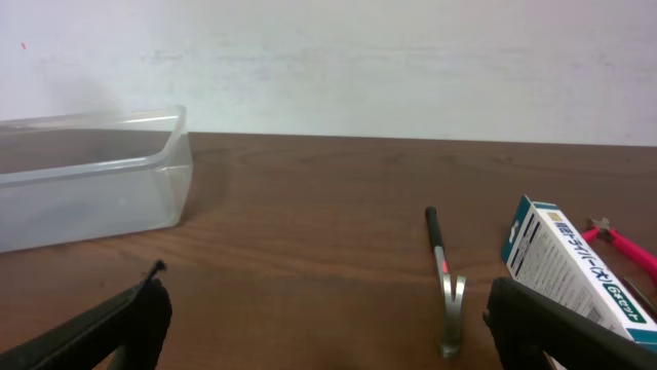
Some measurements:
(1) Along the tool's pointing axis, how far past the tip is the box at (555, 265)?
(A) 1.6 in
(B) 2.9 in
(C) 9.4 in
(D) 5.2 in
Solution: (D)
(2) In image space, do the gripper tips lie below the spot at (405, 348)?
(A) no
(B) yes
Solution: (A)
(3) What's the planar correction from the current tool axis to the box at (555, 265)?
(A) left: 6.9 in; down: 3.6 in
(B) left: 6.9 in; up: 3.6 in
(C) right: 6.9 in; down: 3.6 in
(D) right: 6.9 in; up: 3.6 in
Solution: (C)
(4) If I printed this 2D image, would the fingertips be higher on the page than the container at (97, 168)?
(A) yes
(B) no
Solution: (B)
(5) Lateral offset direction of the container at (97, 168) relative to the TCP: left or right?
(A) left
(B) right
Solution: (A)
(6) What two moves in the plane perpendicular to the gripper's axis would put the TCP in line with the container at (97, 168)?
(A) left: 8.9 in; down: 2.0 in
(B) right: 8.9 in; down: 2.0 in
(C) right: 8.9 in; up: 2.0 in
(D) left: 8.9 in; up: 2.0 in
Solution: (A)
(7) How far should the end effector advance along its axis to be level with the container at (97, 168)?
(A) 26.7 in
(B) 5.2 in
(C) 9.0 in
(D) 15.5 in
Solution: (C)
